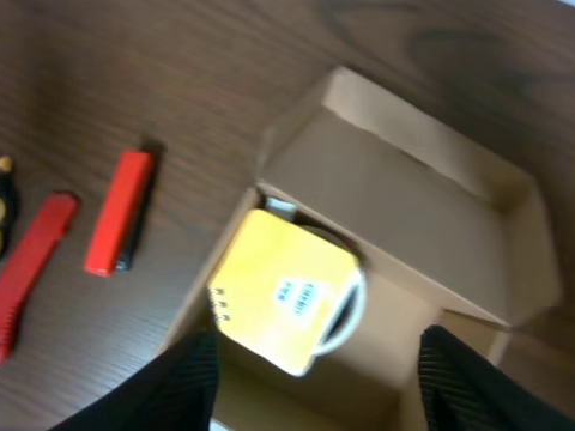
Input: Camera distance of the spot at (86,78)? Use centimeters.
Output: About 36.3 cm
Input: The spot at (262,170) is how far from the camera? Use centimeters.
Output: About 25.8 cm
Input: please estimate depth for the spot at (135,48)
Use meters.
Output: About 0.366 m
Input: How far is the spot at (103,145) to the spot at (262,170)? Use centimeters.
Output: About 17.9 cm
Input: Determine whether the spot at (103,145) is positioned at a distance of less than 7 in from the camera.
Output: Nope
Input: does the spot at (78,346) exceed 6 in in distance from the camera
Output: Yep
